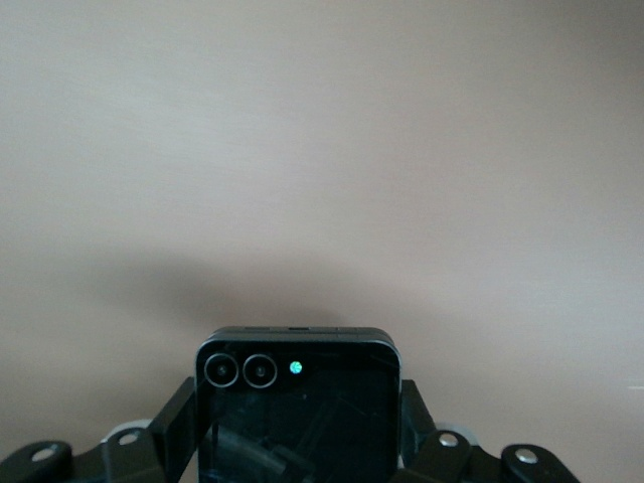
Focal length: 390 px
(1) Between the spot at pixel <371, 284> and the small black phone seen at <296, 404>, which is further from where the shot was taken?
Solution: My answer is the spot at pixel <371, 284>.
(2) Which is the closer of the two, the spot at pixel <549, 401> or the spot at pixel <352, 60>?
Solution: the spot at pixel <352, 60>
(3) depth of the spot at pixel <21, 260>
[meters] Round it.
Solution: I'd estimate 0.20 m.
